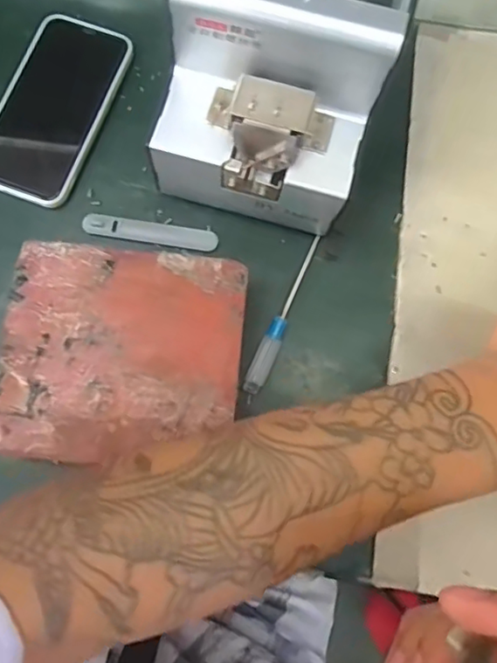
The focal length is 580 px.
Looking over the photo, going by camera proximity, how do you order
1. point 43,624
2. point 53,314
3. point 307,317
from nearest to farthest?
point 43,624
point 53,314
point 307,317

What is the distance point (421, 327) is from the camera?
0.40 metres

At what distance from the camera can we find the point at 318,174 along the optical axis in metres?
0.33

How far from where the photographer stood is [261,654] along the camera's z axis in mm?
507

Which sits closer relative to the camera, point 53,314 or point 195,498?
point 195,498

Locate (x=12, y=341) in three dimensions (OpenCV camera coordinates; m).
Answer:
(-0.141, 0.006, 0.343)

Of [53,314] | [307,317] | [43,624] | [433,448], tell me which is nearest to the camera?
[43,624]

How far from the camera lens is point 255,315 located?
39.1 cm

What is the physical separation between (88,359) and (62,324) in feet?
0.09

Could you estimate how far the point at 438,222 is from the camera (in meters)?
0.41

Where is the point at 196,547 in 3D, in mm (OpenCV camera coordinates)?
(-22, 87, 248)

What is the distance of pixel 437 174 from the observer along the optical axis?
418mm

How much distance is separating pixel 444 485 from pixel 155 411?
0.16 metres

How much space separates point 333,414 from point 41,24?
357 millimetres

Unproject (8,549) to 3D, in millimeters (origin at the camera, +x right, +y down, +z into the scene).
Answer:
(-95, 85, 237)

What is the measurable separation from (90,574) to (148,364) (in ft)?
0.44

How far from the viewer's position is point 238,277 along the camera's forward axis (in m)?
0.36

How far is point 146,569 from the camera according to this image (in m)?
0.24

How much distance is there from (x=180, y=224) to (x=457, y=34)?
264 mm

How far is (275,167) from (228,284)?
0.254 ft

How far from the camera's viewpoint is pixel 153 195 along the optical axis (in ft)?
1.32

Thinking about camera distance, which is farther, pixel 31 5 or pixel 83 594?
pixel 31 5

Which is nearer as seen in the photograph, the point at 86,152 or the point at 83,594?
the point at 83,594
